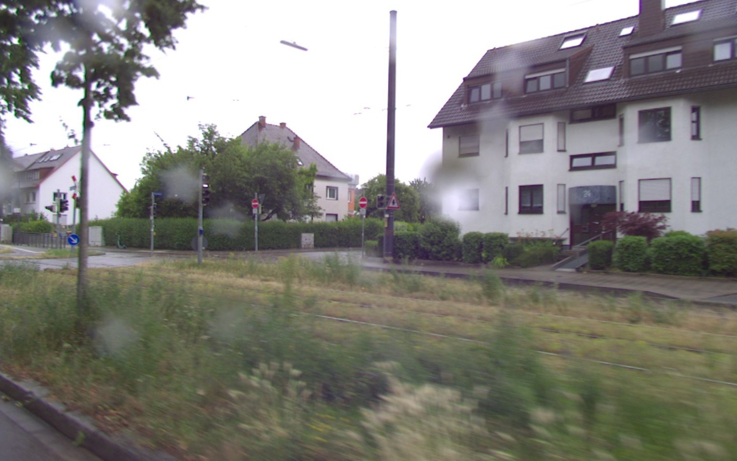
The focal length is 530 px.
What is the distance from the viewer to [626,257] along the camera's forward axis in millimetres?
17925

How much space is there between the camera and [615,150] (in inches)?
894

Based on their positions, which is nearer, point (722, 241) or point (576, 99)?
point (722, 241)

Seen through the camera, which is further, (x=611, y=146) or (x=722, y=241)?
(x=611, y=146)

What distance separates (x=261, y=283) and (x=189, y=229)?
75.1 ft

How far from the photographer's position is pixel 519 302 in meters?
10.8

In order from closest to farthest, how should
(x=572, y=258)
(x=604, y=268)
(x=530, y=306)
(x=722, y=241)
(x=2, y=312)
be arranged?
(x=2, y=312), (x=530, y=306), (x=722, y=241), (x=604, y=268), (x=572, y=258)

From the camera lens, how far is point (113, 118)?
21.4 feet

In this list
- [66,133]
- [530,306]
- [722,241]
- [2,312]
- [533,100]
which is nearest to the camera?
[66,133]

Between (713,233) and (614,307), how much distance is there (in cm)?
942

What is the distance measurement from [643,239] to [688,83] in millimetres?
7108

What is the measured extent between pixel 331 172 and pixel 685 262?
43.8 meters

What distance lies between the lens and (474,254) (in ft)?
71.4

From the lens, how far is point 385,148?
23.9 m

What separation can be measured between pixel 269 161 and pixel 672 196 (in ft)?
78.9

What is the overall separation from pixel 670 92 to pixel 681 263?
7488 millimetres

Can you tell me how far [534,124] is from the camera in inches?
963

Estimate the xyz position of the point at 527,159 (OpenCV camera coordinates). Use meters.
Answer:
(7.40, -3.21, 24.62)

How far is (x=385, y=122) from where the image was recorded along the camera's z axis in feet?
77.9

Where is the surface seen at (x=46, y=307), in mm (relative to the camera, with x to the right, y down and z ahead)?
(-4709, 1091, 7801)

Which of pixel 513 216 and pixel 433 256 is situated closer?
pixel 433 256

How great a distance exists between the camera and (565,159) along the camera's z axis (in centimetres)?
2388

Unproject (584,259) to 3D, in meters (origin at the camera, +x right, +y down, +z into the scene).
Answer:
(8.44, 1.10, 20.79)
